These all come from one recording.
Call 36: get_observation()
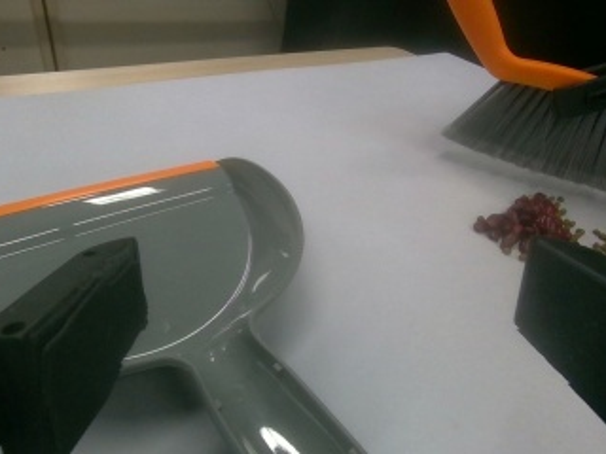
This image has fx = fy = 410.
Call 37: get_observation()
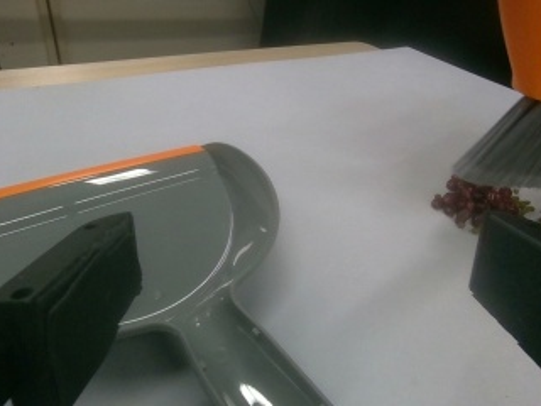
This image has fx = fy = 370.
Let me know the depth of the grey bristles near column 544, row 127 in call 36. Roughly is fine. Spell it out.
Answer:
thirty-two centimetres
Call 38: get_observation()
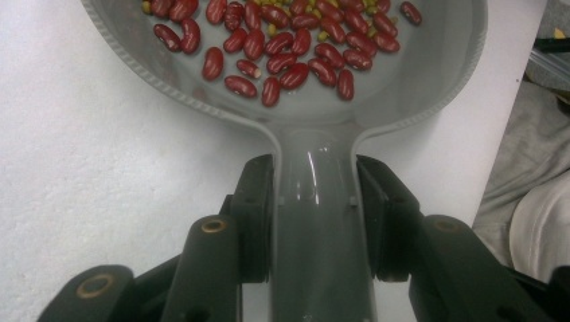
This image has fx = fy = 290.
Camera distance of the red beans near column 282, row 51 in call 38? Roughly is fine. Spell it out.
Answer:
fourteen centimetres
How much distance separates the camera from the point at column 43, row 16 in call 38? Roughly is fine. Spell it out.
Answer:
thirteen centimetres
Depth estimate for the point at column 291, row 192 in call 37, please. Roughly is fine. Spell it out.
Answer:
twenty-six centimetres
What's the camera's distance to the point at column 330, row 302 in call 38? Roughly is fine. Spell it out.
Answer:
seven centimetres
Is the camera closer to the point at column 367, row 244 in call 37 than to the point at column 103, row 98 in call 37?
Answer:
yes
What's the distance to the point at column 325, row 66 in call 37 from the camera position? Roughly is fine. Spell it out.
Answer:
fifty centimetres
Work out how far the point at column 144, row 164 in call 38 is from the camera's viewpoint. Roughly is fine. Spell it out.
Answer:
twelve centimetres
